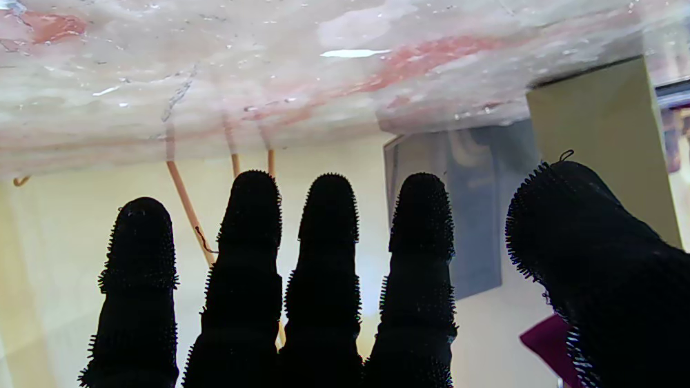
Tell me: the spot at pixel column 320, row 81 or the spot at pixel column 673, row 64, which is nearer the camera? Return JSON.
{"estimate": "spot at pixel column 320, row 81"}

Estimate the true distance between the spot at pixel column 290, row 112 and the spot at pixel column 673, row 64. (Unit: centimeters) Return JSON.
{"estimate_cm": 47}

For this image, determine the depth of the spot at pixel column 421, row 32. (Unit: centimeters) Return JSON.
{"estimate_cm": 20}

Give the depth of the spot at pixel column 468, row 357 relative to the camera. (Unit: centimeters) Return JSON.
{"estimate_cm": 93}

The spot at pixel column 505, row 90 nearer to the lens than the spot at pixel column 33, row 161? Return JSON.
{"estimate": false}

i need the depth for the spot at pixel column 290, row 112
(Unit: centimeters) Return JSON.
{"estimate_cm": 34}

